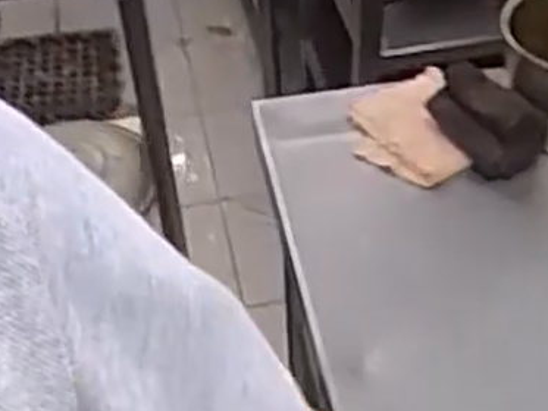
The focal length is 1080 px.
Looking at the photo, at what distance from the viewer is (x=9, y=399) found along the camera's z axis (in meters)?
0.198

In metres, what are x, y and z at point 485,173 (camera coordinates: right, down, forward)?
(0.207, -0.031, 1.051)

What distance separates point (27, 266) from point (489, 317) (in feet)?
2.750

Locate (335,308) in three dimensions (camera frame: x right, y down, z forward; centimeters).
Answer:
(5.9, 9.9, 103.4)

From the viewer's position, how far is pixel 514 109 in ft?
3.480

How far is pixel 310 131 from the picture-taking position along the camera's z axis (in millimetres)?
1109

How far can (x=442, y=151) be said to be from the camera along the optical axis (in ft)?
3.527

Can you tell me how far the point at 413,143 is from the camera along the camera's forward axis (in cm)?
109.9

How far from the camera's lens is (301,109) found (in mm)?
1120

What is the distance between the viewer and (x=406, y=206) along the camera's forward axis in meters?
1.064

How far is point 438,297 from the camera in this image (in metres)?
1.021

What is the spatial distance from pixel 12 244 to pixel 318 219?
88.3 cm

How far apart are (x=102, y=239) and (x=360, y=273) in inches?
32.48

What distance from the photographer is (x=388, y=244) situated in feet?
3.463

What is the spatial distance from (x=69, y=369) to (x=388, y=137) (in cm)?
92.2

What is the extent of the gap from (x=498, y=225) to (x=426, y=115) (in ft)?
0.508

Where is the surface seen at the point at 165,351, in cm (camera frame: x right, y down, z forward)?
(-2.6, 3.5, 25.9)

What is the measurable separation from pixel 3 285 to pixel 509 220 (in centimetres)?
89.0
